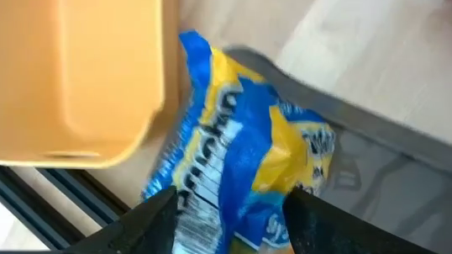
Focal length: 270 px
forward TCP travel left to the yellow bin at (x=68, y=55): 170 mm
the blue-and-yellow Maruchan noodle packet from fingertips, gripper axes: right 7 mm / up 22 mm / back 4 mm
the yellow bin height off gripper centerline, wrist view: up 50 mm
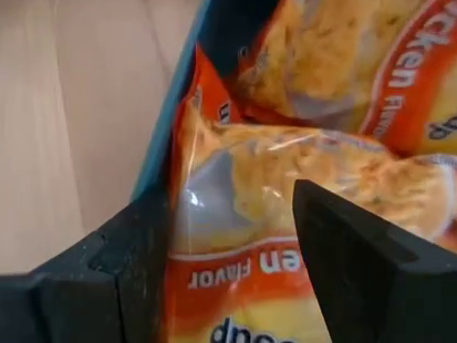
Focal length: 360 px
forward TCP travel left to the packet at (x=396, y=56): 32 mm
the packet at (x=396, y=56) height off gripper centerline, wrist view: up 40 mm
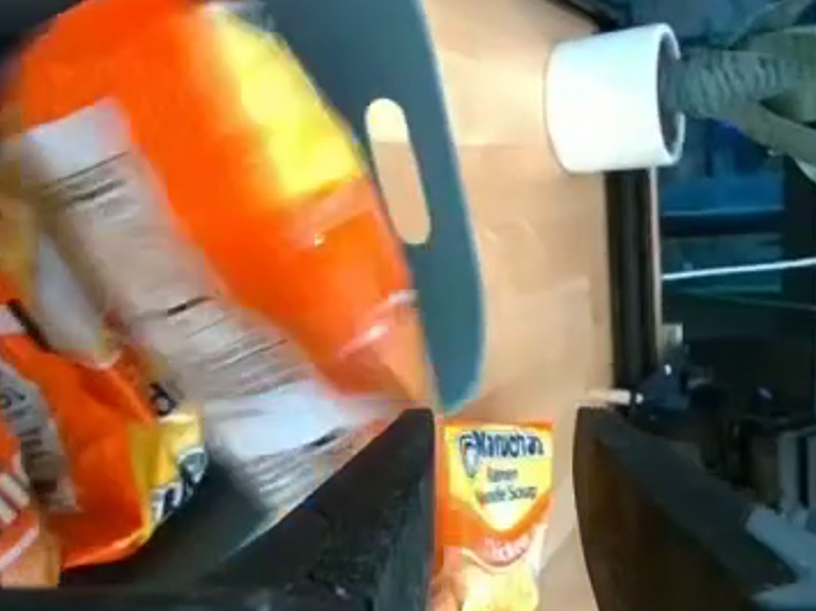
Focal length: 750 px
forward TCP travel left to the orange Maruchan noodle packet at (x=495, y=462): 225 mm
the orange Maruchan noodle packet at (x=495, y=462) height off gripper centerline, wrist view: down 144 mm
